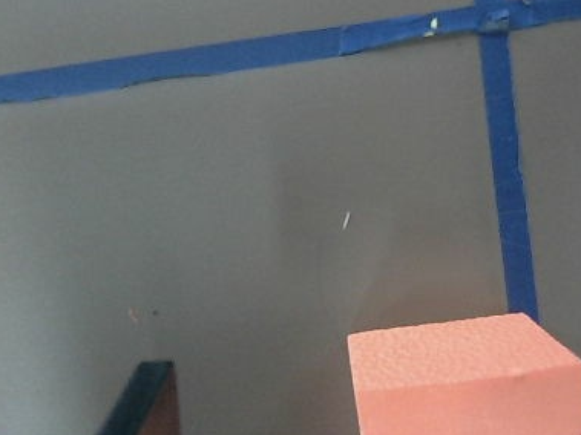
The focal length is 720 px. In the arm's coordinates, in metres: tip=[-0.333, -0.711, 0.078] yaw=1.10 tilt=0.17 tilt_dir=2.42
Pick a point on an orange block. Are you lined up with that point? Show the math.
Orange block: at (471, 406)
Where the gripper would land: (369, 312)
Gap right in the image ≈ 0.022 m
Gap up in the image ≈ -0.012 m
Image right, in the arm's axes = (cos(yaw), sin(yaw)) = (cos(1.10), sin(1.10)) = (0.454, 0.891)
Image up, in the arm's axes = (-sin(yaw), cos(yaw)) = (-0.891, 0.454)
Move = gap right × image right + gap up × image up = 0.022 × (0.454, 0.891) + (-0.012) × (-0.891, 0.454) = (0.021, 0.014) m
Target = tip + move = (-0.333, -0.711) + (0.021, 0.014) = (-0.312, -0.697) m
Distance to move = √(0.021² + 0.014²) = 0.025 m
Lined up (within 0.02 m)? 0.025 ≥ 0.02, so no
